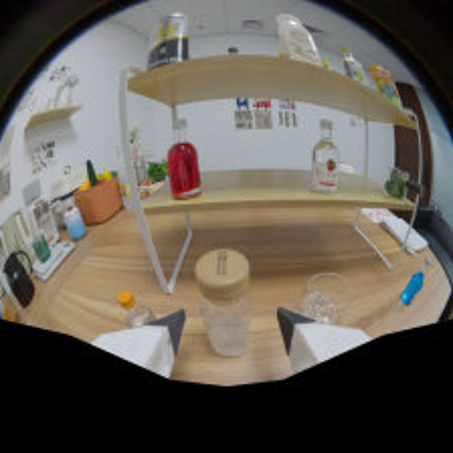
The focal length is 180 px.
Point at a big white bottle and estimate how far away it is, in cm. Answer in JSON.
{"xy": [326, 156], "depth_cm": 17.9}
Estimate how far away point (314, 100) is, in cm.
24.3
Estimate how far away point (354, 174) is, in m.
0.346
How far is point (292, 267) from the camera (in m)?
0.317
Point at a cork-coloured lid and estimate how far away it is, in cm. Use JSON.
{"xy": [223, 276], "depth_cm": 11.2}
